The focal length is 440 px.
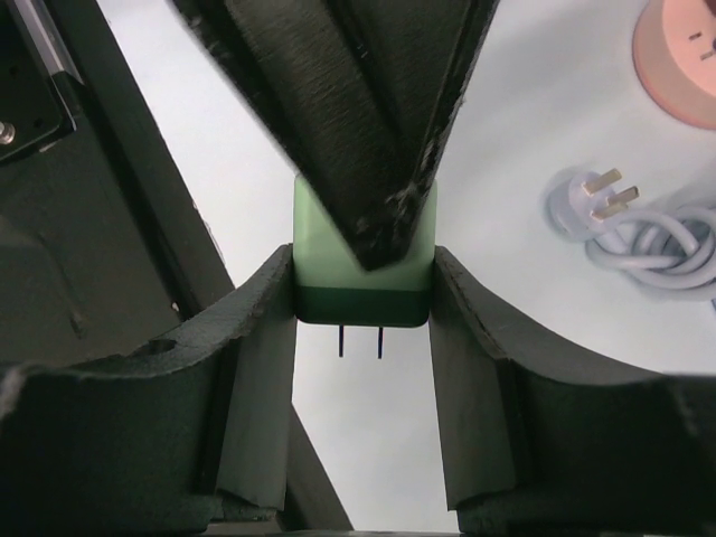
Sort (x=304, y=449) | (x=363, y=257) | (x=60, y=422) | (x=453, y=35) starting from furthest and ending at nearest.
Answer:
(x=304, y=449)
(x=363, y=257)
(x=453, y=35)
(x=60, y=422)

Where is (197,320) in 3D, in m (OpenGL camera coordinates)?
(-0.034, -0.010, -0.091)

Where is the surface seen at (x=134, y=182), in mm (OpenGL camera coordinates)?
(-146, 57, -278)

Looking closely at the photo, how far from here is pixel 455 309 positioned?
97mm

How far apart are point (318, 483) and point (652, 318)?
8.49 inches

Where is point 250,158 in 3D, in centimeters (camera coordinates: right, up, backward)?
(-7.1, 7.1, -27.6)

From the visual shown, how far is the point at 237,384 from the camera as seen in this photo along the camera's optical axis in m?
0.078

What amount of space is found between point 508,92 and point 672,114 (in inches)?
3.91

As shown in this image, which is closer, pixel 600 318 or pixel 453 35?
pixel 453 35

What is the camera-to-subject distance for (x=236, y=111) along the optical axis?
0.920 feet

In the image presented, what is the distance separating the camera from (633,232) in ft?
0.817

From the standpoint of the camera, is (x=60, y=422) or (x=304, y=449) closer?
(x=60, y=422)

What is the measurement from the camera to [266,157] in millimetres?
275

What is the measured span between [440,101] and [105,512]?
8.7 cm

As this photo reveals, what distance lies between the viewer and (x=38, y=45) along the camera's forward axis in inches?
11.02

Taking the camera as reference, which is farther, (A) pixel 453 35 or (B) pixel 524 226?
(B) pixel 524 226

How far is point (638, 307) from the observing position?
253 mm

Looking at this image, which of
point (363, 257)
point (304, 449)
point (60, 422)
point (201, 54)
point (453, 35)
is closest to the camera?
point (60, 422)

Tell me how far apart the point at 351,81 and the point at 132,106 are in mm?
259

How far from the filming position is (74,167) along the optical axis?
276mm

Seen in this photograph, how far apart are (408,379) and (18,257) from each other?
9.92 inches

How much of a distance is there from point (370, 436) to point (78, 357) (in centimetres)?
18.0

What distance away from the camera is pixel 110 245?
269mm
